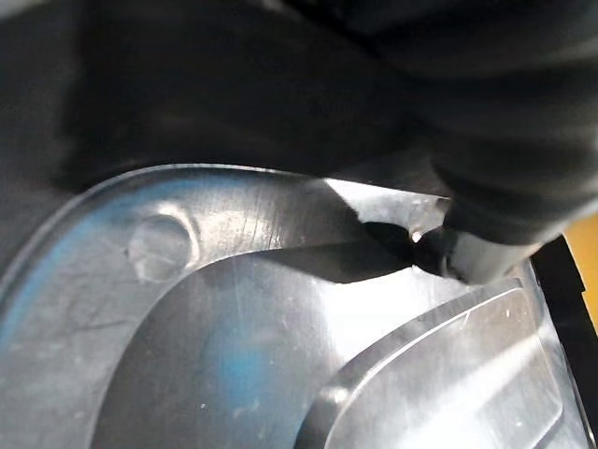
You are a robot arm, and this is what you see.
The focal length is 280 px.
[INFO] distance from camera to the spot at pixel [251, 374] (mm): 83
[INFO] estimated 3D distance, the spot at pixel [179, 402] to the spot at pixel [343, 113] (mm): 87
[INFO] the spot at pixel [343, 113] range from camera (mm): 74
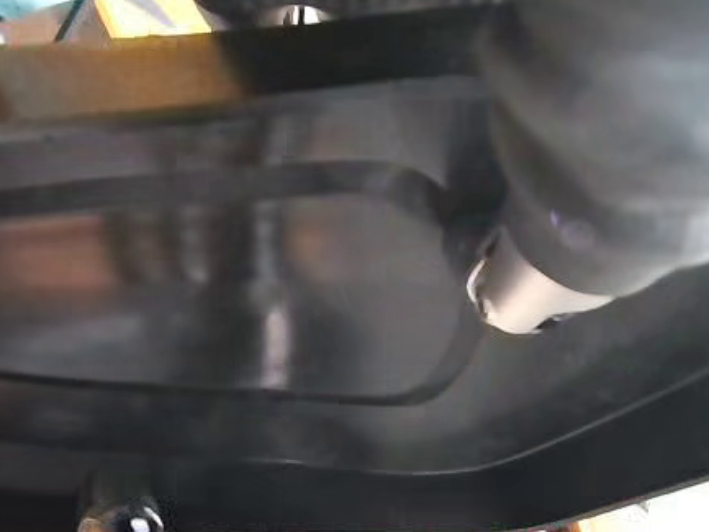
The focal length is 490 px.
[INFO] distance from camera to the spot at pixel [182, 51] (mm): 84
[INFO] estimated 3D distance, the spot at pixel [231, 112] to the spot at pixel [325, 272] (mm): 39
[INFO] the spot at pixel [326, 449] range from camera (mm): 140
